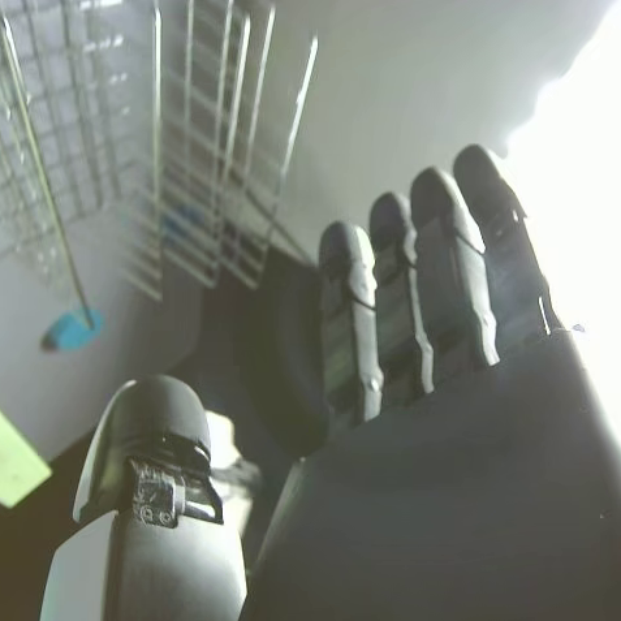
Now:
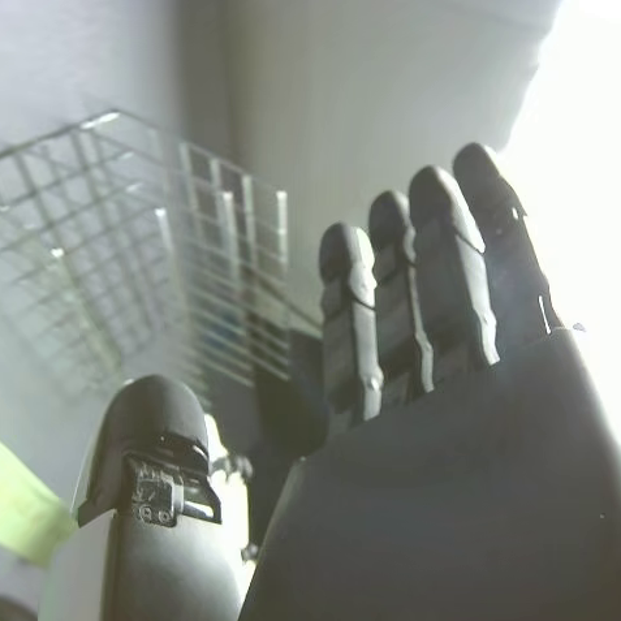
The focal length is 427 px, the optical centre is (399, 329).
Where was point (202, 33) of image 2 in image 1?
out of view
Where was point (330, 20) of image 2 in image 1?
out of view
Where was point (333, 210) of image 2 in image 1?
[341, 105]
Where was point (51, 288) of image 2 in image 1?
out of view
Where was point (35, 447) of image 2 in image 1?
out of view
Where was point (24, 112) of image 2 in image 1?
out of view
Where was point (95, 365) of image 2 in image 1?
[22, 222]
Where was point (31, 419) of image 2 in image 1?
out of view
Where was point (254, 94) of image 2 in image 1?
out of view
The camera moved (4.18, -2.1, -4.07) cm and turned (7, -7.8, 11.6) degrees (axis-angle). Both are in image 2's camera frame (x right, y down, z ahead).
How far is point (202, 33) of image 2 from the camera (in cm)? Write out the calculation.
Same point in image 1: out of view, so can't triangulate
Estimated depth ≈ 37.4 cm
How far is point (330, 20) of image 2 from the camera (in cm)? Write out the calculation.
Same point in image 1: out of view, so can't triangulate
Estimated depth ≈ 37.9 cm
